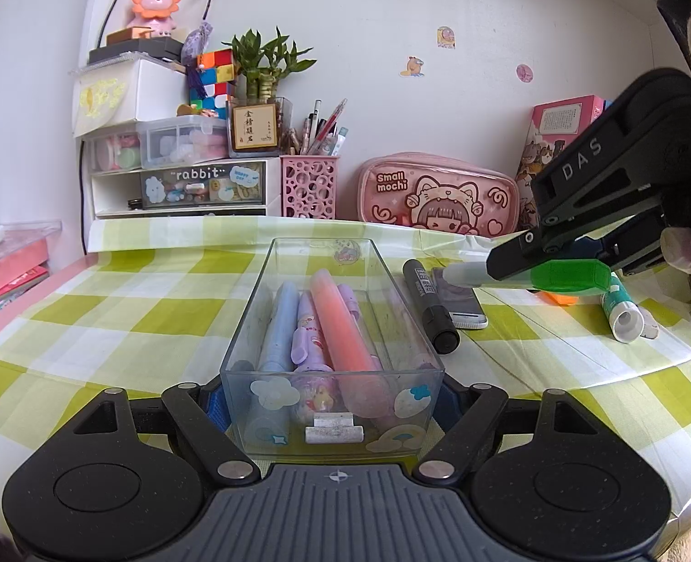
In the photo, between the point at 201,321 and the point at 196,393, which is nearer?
the point at 196,393

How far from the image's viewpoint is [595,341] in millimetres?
196

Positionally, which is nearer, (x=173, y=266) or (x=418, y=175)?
(x=173, y=266)

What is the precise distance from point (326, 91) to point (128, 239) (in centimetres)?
32.3

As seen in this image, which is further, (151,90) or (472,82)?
(472,82)

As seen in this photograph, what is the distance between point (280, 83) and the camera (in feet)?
1.355

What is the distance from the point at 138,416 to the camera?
0.079 meters

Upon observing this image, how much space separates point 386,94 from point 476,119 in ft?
0.458

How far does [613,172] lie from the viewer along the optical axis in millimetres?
84

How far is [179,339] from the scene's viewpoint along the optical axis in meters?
0.184

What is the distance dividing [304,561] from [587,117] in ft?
1.517

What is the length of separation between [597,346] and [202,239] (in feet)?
1.151

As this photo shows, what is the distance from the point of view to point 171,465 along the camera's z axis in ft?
0.183

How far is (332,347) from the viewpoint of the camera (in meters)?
0.154

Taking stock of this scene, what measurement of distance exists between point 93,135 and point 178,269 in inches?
7.28

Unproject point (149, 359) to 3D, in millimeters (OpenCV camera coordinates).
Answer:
(-108, 43, 163)

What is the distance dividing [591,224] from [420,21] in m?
0.452

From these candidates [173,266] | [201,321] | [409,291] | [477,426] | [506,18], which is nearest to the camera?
[477,426]

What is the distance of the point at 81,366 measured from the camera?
14.6 cm

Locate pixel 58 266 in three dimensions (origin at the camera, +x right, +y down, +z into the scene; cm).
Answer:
(-50.8, -3.1, 44.6)

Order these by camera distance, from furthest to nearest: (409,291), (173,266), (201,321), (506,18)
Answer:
(506,18) > (173,266) > (409,291) > (201,321)

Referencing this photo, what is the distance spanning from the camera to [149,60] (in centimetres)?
25.0

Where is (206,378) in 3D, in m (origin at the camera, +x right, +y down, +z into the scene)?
(-0.069, 0.048, 0.155)
